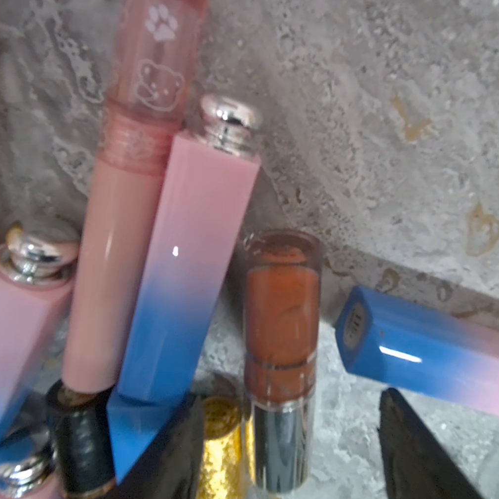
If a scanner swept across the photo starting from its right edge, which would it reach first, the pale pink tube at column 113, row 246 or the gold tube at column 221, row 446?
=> The gold tube
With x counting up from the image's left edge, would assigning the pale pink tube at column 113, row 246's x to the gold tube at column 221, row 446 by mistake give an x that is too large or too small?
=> Too small
